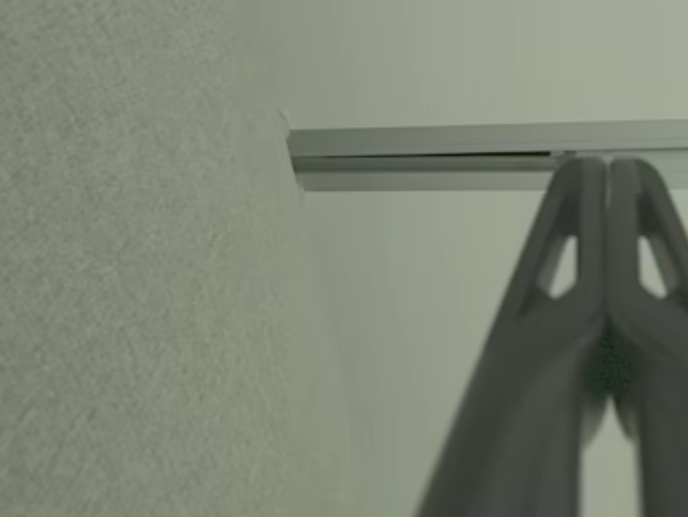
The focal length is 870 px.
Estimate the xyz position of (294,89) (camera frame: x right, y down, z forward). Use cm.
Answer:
(-4.1, -14.4, 77.5)

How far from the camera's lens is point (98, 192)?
11.50 inches

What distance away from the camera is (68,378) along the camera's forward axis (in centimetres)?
28.1

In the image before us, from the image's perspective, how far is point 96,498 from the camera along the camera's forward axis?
0.293 metres

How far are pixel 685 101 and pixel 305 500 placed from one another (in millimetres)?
441

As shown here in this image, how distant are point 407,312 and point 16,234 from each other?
24.99 inches

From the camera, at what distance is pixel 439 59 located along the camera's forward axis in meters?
0.723

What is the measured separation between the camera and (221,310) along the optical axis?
36.7 centimetres

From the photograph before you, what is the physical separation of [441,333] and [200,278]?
54.8cm

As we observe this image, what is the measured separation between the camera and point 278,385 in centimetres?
42.2

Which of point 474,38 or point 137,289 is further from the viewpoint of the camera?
point 474,38

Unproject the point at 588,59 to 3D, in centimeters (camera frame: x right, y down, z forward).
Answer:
(19.3, -16.1, 68.4)

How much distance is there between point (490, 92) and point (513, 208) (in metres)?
0.111

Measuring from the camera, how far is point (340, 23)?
731mm

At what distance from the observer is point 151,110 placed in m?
0.320

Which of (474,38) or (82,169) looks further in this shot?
(474,38)

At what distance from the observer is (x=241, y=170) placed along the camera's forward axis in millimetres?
387

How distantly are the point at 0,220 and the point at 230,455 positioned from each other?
15.2 cm

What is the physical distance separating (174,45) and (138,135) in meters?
0.040

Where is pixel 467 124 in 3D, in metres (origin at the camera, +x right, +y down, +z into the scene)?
(0.102, -0.113, 0.748)
